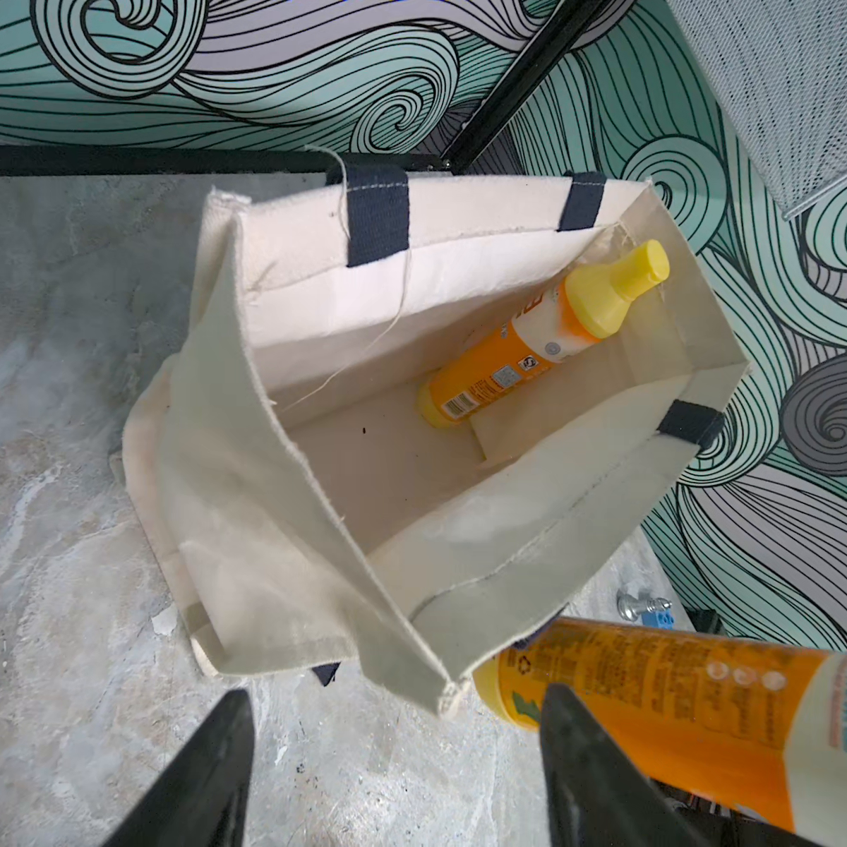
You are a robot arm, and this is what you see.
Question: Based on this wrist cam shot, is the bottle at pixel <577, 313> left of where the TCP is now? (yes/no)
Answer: No

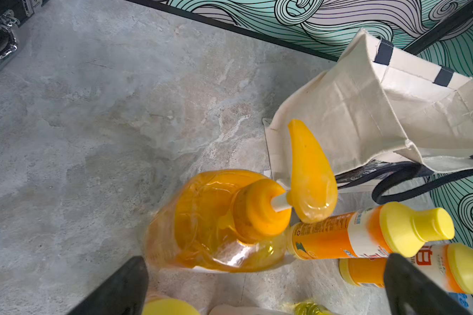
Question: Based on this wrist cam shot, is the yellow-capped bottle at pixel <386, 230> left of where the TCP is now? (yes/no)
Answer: No

